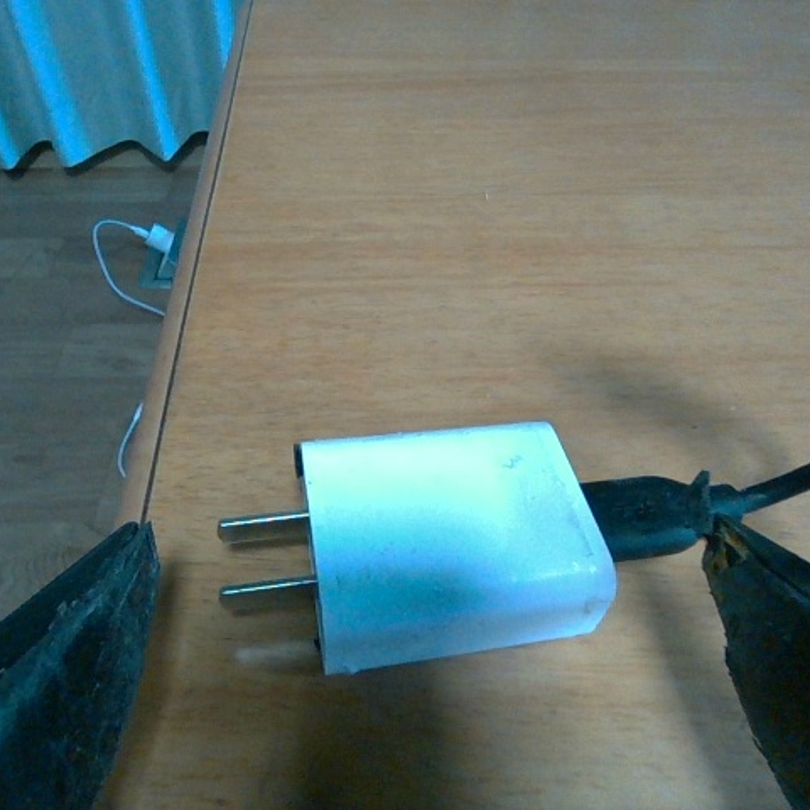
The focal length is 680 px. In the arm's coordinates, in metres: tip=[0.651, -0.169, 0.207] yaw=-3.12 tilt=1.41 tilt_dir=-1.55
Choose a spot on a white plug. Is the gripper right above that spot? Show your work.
White plug: pixel (459, 544)
Spot straight below the gripper: (420, 561)
Offset right in the picture ≈ 0.007 m
Offset up in the picture ≈ 0.004 m
Picture right, in the arm's axes = (cos(yaw), sin(yaw)) = (cos(-3.12), sin(-3.12)) = (-1.000, -0.022)
Picture up, in the arm's axes = (-sin(yaw), cos(yaw)) = (0.022, -1.000)
Move = offset right * picture right + offset up * picture up = 0.007 * (-1.000, -0.022) + 0.004 * (0.022, -1.000) = (-0.007, -0.004) m
Goal = tip + move = (0.651, -0.169) + (-0.007, -0.004) = (0.644, -0.173) m
Length of the move = sqrt((-0.007)^2 + (-0.004)^2) = 0.008 m
Lined up (within 0.02 m)? 0.008 < 0.02, so yes
